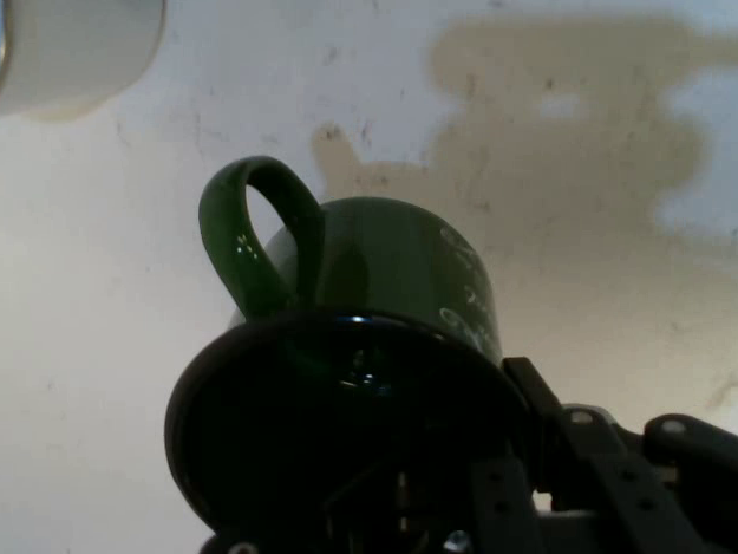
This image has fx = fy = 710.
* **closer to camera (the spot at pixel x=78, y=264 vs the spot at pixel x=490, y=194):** spot at pixel x=490, y=194
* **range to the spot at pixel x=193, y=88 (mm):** 335
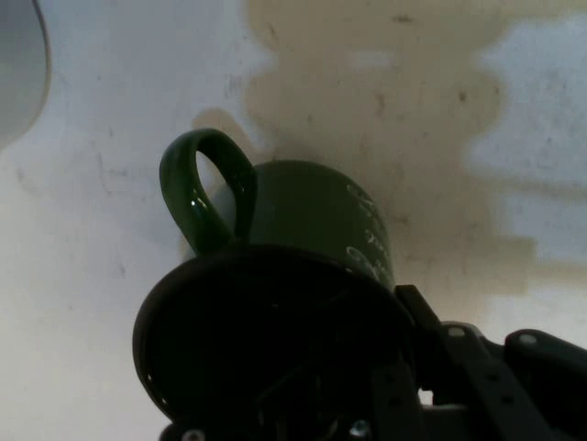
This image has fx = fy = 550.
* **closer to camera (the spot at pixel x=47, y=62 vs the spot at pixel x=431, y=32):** spot at pixel x=431, y=32
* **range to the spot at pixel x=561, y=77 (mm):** 206
